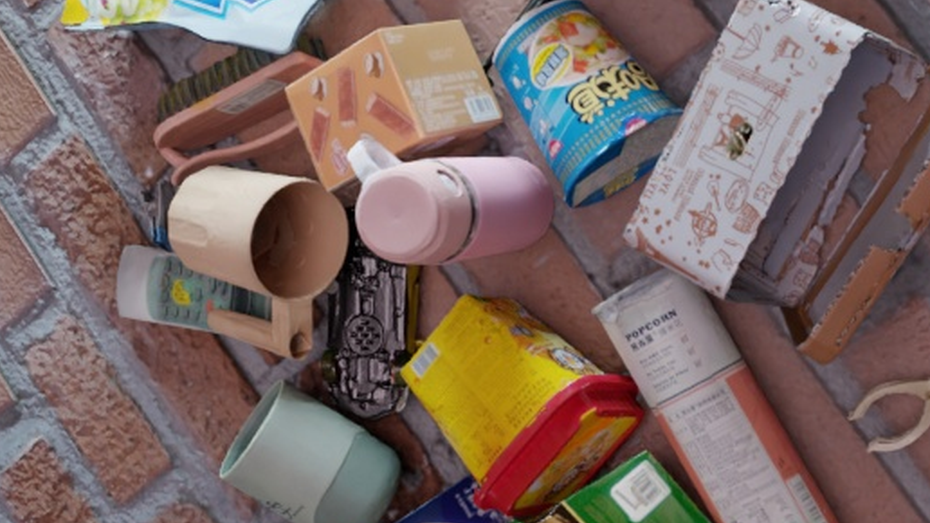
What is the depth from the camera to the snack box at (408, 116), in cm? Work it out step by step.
Edge pixels: (302, 139), (481, 63)
True span parallel to the image plane ~ 13.0 cm
Apparent span = sqrt((481 - 302)**2 + (139 - 63)**2) = 194 px
Focal length ~ 1650 px
Depth = focal length * true span / apparent span = 1650 * 13.0 / 194 = 110.6 cm
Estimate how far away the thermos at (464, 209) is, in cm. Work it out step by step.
Edge pixels: (357, 198), (551, 223)
True span parallel to the image plane ~ 12.4 cm
Apparent span = sqrt((551 - 357)**2 + (223 - 198)**2) = 196 px
Depth = focal length * true span / apparent span = 1650 * 12.4 / 196 = 104.4 cm
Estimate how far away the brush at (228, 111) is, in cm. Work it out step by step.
Edge pixels: (158, 108), (324, 57)
True span parallel to the image plane ~ 12.4 cm
Apparent span = sqrt((324 - 158)**2 + (108 - 57)**2) = 174 px
Depth = focal length * true span / apparent span = 1650 * 12.4 / 174 = 117.6 cm
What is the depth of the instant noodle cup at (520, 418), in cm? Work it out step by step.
Edge pixels: (427, 337), (595, 475)
True span parallel to the image plane ~ 14.4 cm
Apparent span = sqrt((595 - 427)**2 + (475 - 337)**2) = 217 px
Depth = focal length * true span / apparent span = 1650 * 14.4 / 217 = 109.5 cm
